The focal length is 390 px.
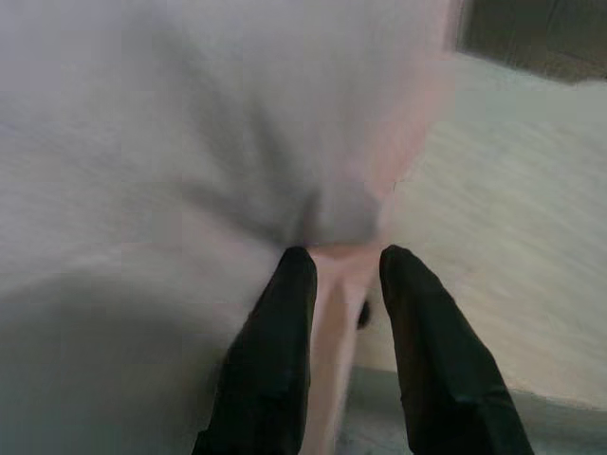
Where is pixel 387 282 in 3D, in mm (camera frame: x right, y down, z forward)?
(19, 13, 92)

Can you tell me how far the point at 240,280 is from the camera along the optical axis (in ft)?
0.267

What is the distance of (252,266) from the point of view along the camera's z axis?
0.278 feet

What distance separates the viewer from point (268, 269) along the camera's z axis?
0.282ft

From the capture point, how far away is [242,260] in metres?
0.085

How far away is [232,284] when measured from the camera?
0.080 metres

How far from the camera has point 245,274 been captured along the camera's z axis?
0.083 metres

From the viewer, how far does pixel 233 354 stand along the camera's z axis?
67 mm

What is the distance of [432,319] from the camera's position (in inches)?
2.82

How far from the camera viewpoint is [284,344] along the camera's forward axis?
0.066m
